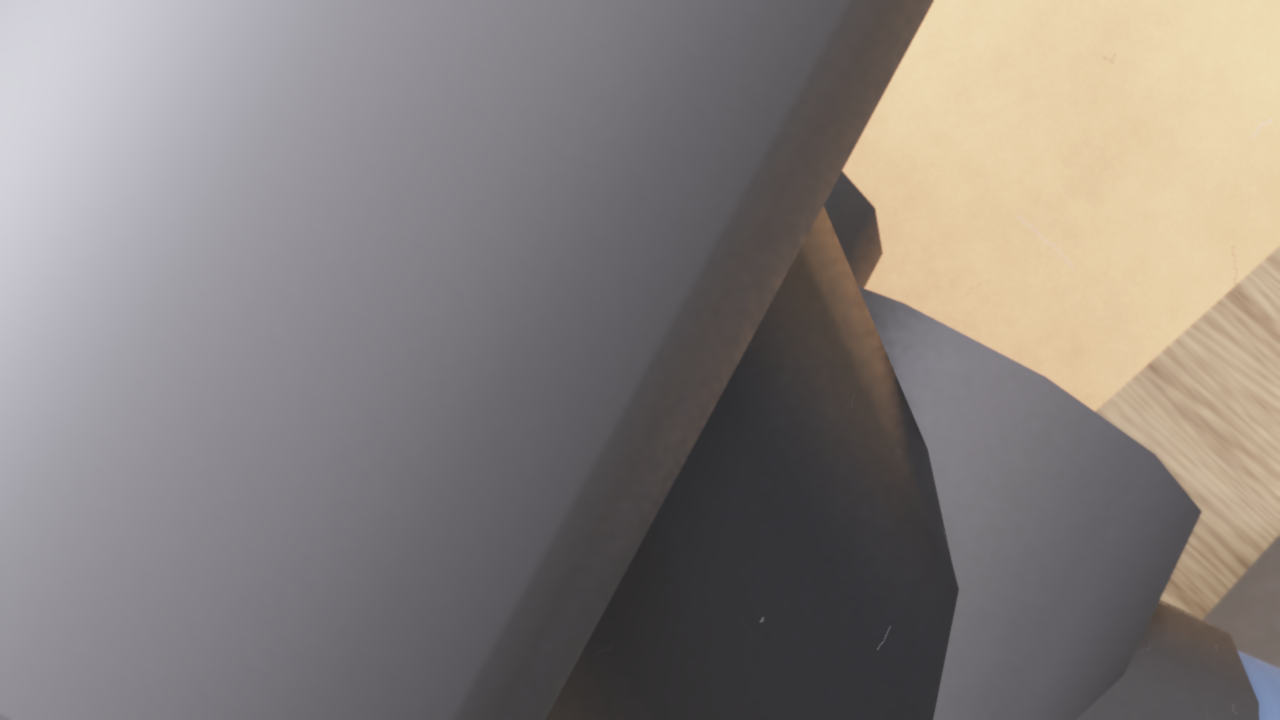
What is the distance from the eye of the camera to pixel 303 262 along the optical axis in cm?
10.7

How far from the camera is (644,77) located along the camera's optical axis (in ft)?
0.391

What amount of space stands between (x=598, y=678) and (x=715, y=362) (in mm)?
56

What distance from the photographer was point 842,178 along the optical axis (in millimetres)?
289

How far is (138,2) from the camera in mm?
102

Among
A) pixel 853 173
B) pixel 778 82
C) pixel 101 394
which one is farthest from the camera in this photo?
pixel 853 173

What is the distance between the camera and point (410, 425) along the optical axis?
112 millimetres

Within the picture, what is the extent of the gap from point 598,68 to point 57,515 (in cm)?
4.7

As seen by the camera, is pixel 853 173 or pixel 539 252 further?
pixel 853 173

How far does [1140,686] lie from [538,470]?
172 millimetres

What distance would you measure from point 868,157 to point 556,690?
31.9cm

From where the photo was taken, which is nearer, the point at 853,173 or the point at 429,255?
the point at 429,255

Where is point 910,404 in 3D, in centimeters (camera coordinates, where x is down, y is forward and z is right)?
(0.7, 24.2, 4.0)

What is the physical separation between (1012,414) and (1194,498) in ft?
3.841

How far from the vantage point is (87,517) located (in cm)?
10.2

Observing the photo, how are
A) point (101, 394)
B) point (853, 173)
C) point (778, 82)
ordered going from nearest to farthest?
point (101, 394)
point (778, 82)
point (853, 173)

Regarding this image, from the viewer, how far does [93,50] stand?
0.102 meters

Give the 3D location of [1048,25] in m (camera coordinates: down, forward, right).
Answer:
(-0.093, 0.451, 0.113)

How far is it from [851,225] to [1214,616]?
1.110 meters

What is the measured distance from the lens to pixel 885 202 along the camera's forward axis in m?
0.441

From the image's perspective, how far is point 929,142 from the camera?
17.50 inches

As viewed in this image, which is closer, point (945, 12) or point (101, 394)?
point (101, 394)

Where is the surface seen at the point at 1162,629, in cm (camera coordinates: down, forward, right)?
(4.6, 27.6, 8.8)
